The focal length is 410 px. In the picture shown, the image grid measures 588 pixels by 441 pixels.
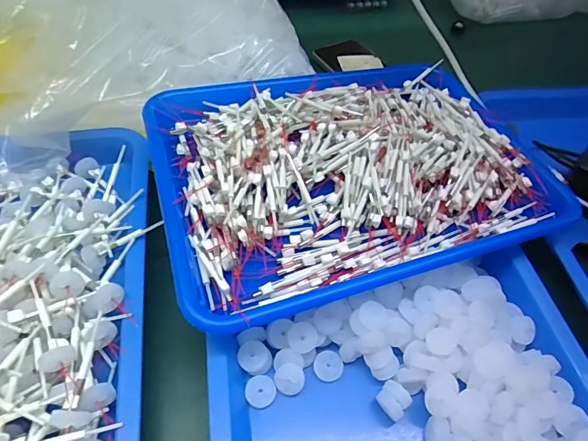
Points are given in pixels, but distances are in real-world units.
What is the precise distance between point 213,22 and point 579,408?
45.5 cm

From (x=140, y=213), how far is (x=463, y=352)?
0.28m

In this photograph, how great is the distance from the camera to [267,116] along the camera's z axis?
375 millimetres

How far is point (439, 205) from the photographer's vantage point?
341 mm

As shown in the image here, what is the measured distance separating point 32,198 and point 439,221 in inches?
14.08

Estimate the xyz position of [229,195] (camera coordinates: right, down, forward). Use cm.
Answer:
(-4.9, -1.9, 31.8)

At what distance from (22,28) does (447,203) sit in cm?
43.2

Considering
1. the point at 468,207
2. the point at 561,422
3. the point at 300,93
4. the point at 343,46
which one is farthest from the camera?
the point at 343,46

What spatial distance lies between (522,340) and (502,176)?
142mm

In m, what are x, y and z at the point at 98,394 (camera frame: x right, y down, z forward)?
(-0.121, 0.108, 0.261)

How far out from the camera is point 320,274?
30.2cm

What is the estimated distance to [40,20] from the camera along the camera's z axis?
0.41 metres

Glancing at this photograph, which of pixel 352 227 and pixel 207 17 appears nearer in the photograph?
pixel 352 227

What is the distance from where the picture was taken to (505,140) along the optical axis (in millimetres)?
369

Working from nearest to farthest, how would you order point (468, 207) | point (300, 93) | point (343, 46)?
point (468, 207), point (300, 93), point (343, 46)

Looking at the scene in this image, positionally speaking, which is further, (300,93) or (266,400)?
(300,93)

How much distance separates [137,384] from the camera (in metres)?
0.27

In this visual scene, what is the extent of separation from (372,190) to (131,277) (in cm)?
19.9

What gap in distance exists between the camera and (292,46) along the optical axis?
0.43 m

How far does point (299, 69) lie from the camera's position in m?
0.43

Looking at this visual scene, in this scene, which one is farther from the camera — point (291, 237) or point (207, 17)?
point (207, 17)

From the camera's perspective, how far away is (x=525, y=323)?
310mm

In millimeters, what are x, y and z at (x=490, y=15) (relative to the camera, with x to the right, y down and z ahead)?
(284, -297, 586)
